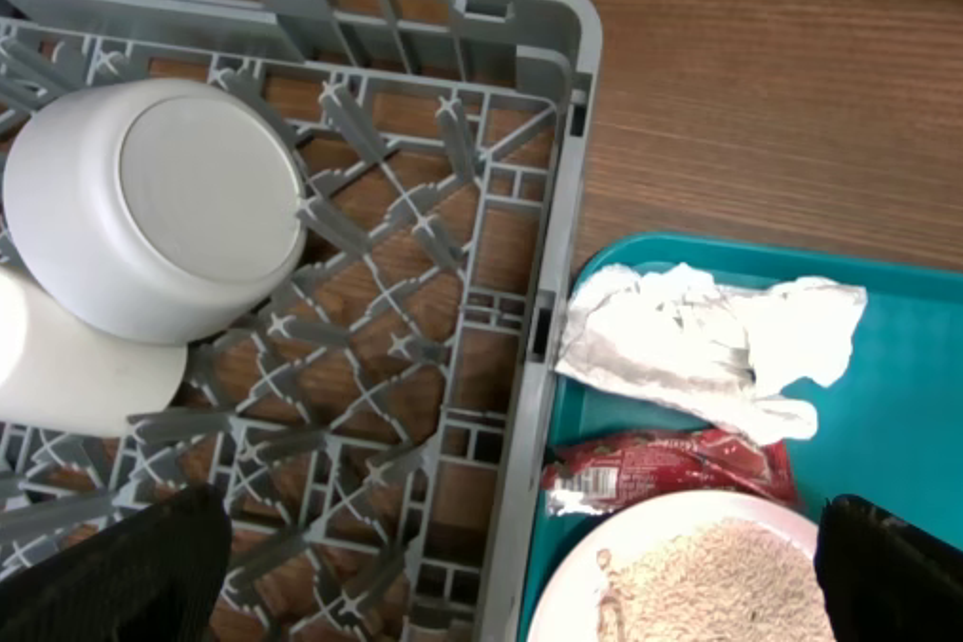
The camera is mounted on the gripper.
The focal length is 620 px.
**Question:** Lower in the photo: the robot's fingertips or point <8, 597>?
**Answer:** Point <8, 597>.

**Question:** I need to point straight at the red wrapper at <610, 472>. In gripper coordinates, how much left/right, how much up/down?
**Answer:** Right: 44 mm, down: 147 mm.

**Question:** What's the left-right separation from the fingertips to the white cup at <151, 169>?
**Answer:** Left: 145 mm.

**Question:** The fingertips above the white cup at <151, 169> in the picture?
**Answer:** No.

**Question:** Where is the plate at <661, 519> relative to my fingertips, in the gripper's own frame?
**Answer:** Right: 69 mm, down: 166 mm, forward: 162 mm.

